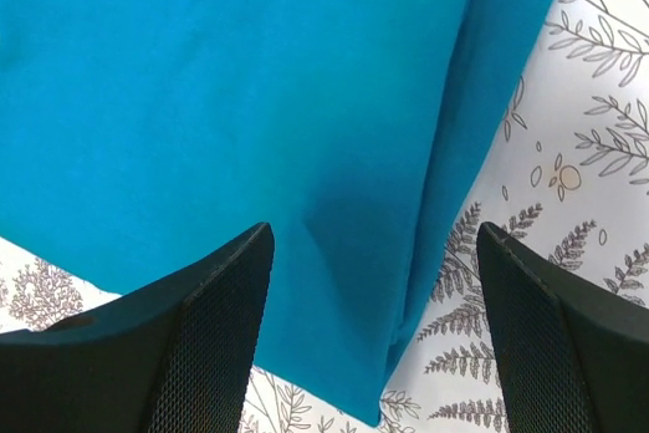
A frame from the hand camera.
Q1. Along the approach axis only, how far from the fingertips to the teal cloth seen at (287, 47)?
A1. Estimated 6.2 cm.

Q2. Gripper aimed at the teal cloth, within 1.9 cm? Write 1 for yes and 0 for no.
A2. 0

